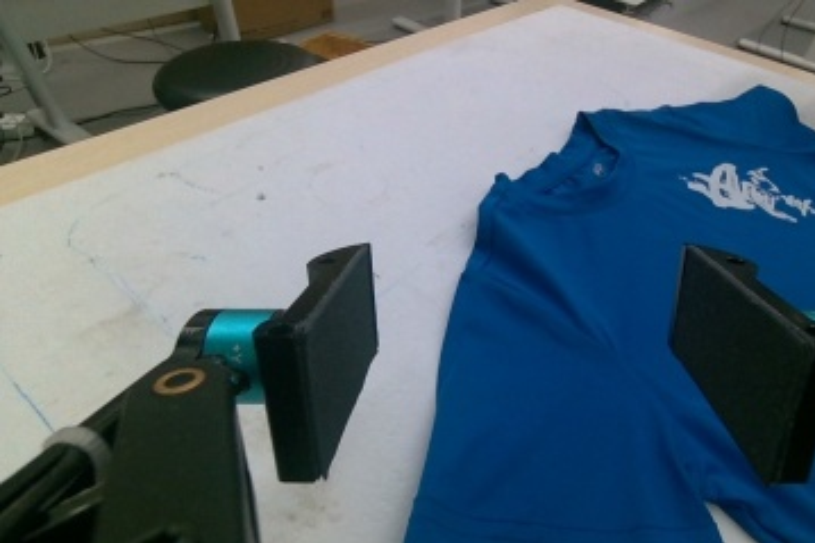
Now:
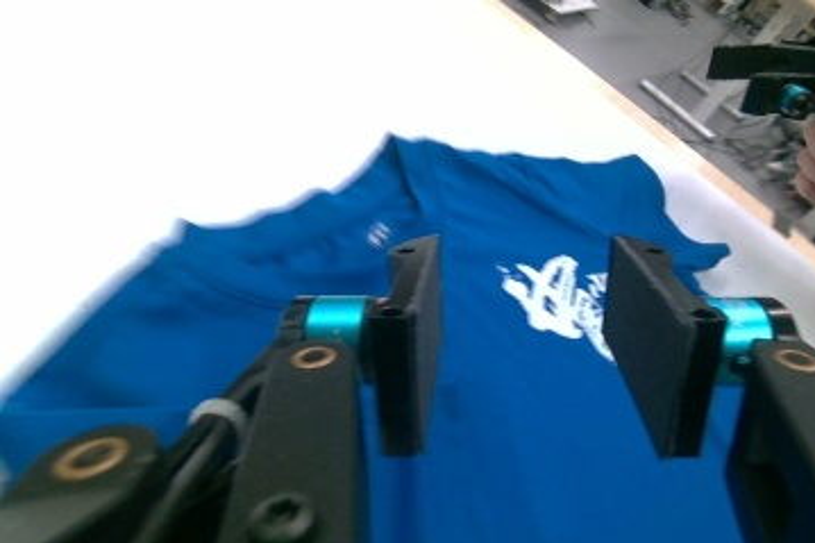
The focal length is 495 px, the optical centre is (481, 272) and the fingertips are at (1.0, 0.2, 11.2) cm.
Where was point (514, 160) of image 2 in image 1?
[665, 110]
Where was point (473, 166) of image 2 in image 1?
[639, 120]
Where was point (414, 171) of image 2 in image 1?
[602, 131]
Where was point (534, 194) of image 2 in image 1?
[688, 129]
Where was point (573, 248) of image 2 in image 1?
[729, 157]
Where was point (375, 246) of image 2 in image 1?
[600, 176]
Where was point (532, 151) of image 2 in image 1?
[677, 101]
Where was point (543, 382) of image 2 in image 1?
[736, 235]
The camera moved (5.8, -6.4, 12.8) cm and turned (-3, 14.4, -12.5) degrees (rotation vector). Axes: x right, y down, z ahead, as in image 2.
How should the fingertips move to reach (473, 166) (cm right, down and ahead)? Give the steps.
Same point in image 1: (639, 120)
Lens distortion: small
With the camera's turn undone = (639, 120) rotated by (3, -14.4, 12.5) degrees = (542, 124)
Disparity in x = 542 - 473 = 69 px
Pixels from centre = 542 - 481 = 61 px
Depth = (focal length * move right - pixels from centre * move ahead) / disparity = (495 * 5.8 - 61 * 12.8) / 69 = (2871 - 780.8) / 69 = 2090.2 / 69 = 30.3 cm
Right of the camera = (x - centre x) * depth / focal length = (473 - 481) * 30.3 / 495 = -0.5 cm
Down from the camera = (y - centre y) * depth / focal length = (166 - 272) * 30.3 / 495 = -6.5 cm
From the fingertips = (right, down, depth) - fingertips = (-0.5, -6.5, 30.3) - (1.0, 0.2, 11.2) = (-1.5, -6.7, 19.1) cm
Is that point where the fingertips would close? no
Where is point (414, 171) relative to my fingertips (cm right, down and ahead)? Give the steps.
Same point in image 1: (602, 131)
Lens distortion: small
With the camera's turn undone = (602, 131) rotated by (3, -14.4, 12.5) degrees = (507, 124)
Disparity in x = 507 - 414 = 93 px
Pixels from centre = 507 - 481 = 26 px
Depth = (focal length * move right - pixels from centre * move ahead) / disparity = (495 * 5.8 - 26 * 12.8) / 93 = (2871 - 332.8) / 93 = 2538.2 / 93 = 27.3 cm
Right of the camera = (x - centre x) * depth / focal length = (414 - 481) * 27.3 / 495 = -3.7 cm
Down from the camera = (y - centre y) * depth / focal length = (171 - 272) * 27.3 / 495 = -5.6 cm
From the fingertips = (right, down, depth) - fingertips = (-3.7, -5.6, 27.3) - (1.0, 0.2, 11.2) = (-4.7, -5.8, 16.1) cm
Is that point where the fingertips would close? no
